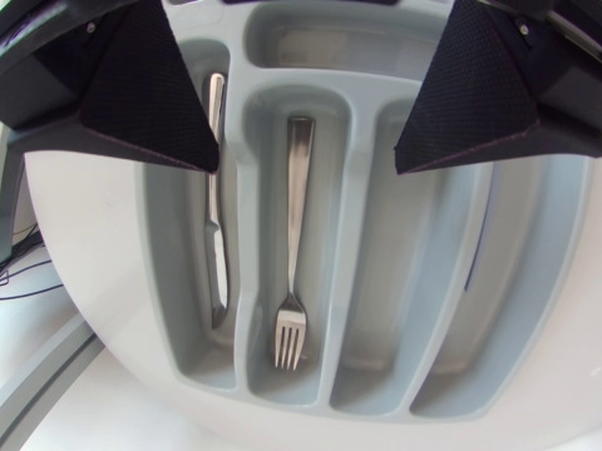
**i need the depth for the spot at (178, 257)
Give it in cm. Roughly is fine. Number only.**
20

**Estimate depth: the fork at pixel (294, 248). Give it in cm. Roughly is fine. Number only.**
20

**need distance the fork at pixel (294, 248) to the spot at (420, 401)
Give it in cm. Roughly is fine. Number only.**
17

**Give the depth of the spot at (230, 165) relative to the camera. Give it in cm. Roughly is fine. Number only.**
19

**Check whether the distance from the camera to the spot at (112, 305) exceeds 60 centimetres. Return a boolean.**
False

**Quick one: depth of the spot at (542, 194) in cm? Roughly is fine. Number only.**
15

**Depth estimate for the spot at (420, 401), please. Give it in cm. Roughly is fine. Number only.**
19

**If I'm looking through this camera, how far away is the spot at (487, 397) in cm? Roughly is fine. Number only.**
17

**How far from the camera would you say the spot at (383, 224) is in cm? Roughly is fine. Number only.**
19

